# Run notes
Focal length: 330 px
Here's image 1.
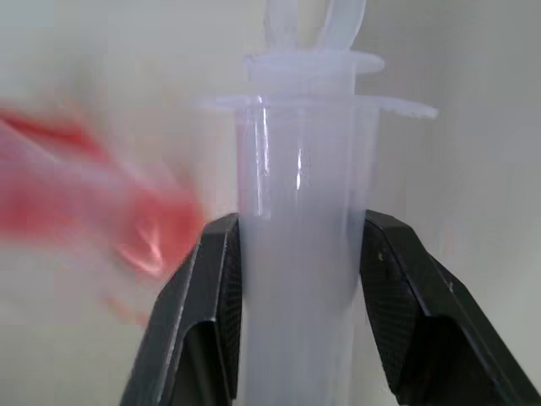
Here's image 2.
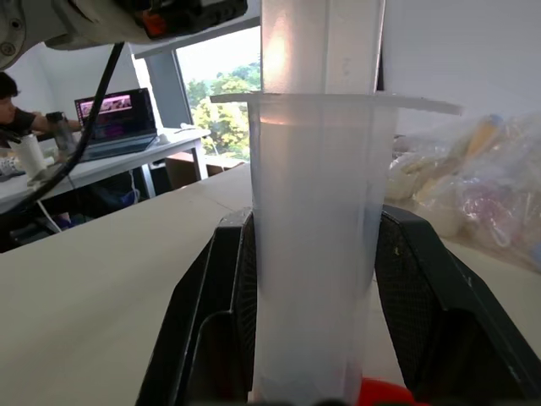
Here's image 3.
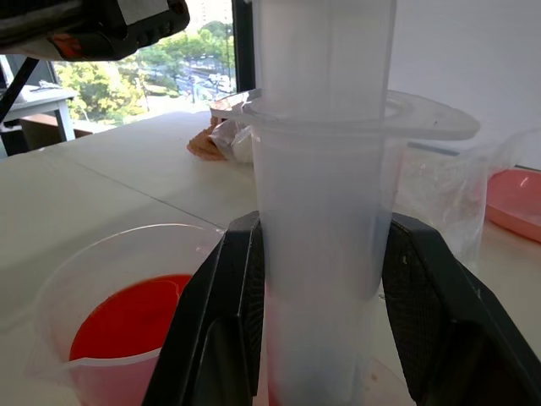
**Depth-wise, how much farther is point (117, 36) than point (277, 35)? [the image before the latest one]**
7.4 cm, approximately.

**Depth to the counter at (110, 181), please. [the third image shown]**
Around 50.2 cm.

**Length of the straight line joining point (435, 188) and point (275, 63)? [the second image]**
Looks like 32.6 cm.

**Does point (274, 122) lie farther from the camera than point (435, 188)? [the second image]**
No

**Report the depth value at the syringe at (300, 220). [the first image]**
8.0 cm.

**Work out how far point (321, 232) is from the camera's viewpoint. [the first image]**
The depth is 8.0 cm.

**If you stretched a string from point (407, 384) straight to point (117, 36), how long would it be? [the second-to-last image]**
I'd say 16.9 cm.

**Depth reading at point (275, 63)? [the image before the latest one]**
Roughly 7.8 cm from the viewpoint.

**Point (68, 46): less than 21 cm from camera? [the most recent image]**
Yes

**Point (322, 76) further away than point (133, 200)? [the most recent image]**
No

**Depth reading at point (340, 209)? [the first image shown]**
It's about 7.9 cm away.

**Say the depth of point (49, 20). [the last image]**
Somewhere near 9.6 cm.

